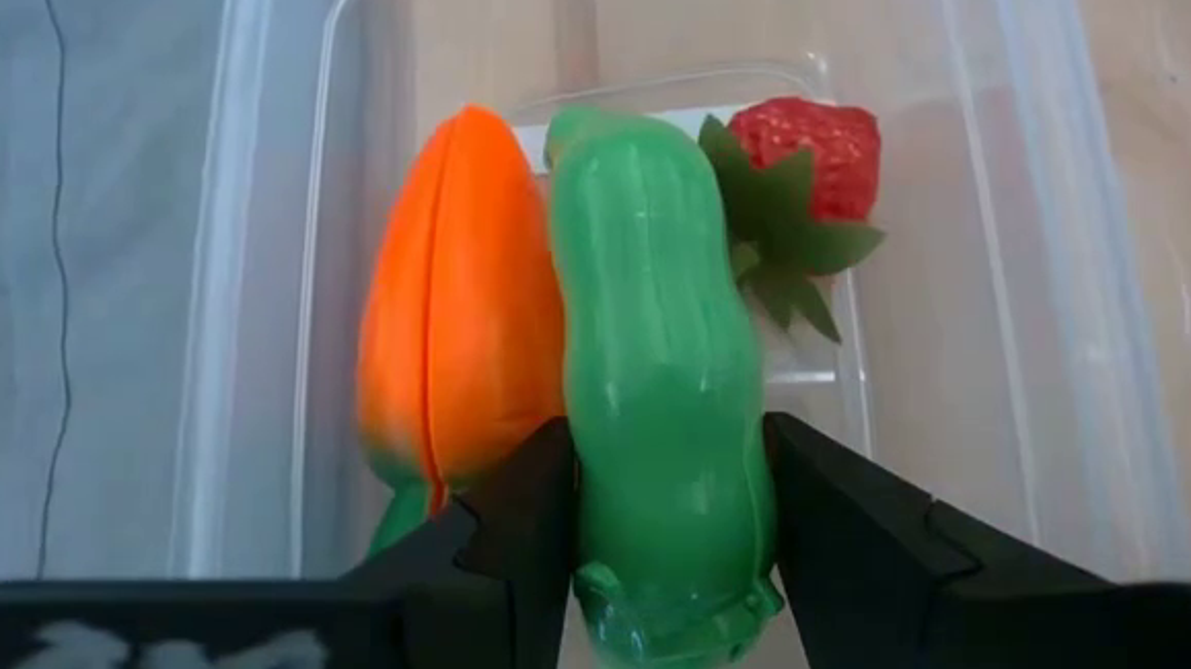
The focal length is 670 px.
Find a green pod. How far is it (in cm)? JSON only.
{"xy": [679, 602], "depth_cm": 8.3}
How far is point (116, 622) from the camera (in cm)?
3.5
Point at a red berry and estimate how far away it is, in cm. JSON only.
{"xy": [786, 126], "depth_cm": 10.4}
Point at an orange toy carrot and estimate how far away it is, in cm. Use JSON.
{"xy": [461, 338], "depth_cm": 9.8}
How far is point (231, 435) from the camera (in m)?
0.137
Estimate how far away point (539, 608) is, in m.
0.072
